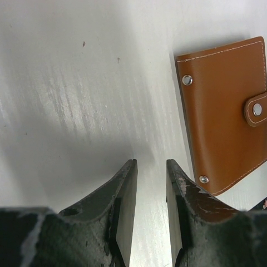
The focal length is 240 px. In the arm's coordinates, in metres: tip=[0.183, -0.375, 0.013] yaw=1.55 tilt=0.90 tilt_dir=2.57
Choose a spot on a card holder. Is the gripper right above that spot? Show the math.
Card holder: at (225, 114)
Going straight down, the gripper lands at: (142, 161)
Gap right in the picture ~ 0.060 m
Gap up in the picture ~ 0.028 m
Picture right, in the arm's axes = (cos(yaw), sin(yaw)) = (cos(1.55), sin(1.55)) = (0.021, 1.000)
Picture up, in the arm's axes = (-sin(yaw), cos(yaw)) = (-1.000, 0.021)
Move = gap right * picture right + gap up * picture up = 0.060 * (0.021, 1.000) + 0.028 * (-1.000, 0.021) = (-0.027, 0.061) m
Target = tip + move = (0.183, -0.375) + (-0.027, 0.061) = (0.156, -0.314) m
Length of the move = sqrt((-0.027)**2 + 0.061**2) = 0.067 m
Lined up (within 0.02 m)? 0.067 >= 0.02, so no
